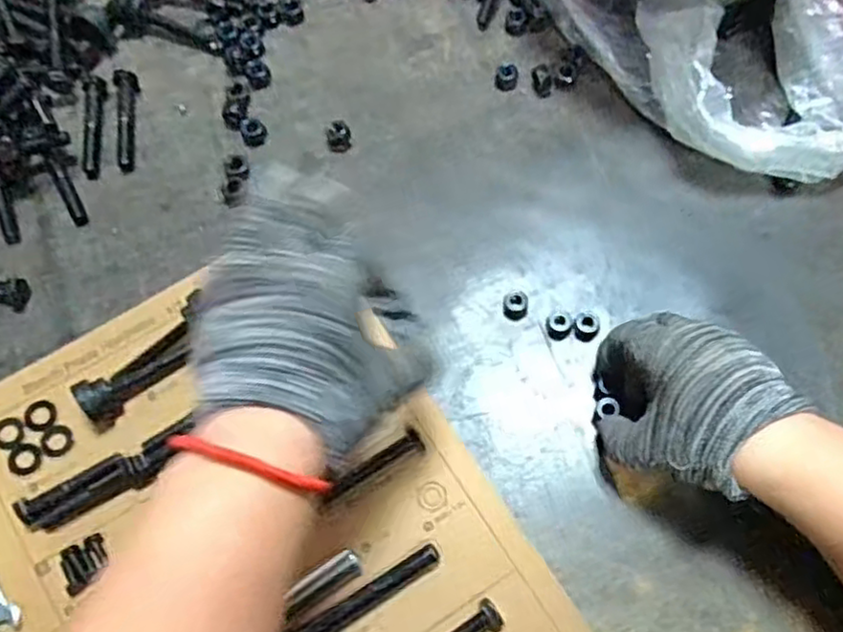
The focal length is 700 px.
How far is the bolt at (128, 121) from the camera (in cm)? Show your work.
Endpoints: (126, 69), (131, 173)
True size ≈ 7.1 cm
Size in pixels = sqrt((131 - 126)^2 + (173 - 69)^2) = 104 px
Distance from the camera = focal length * true size / size in pixels = 700 * 7.1 / 104 = 47.8 cm
